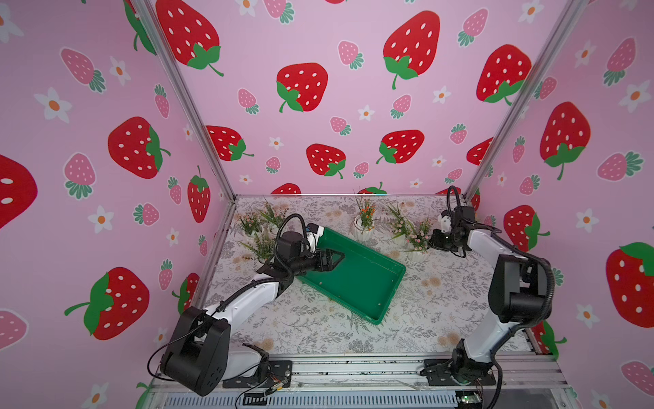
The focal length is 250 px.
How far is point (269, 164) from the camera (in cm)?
113.5
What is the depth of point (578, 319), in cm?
69.7
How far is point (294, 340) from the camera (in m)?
0.822
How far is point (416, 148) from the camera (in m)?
1.073
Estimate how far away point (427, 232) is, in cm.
96.7
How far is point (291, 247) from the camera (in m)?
0.658
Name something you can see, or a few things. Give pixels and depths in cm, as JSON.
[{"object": "orange gypsophila pot", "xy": [363, 224], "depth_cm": 104.3}]
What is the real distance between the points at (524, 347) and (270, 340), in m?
0.827
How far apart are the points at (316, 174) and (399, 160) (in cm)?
38.6
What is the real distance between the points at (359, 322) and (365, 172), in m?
0.661
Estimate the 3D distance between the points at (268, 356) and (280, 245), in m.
0.316
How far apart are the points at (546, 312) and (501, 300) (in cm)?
8.2
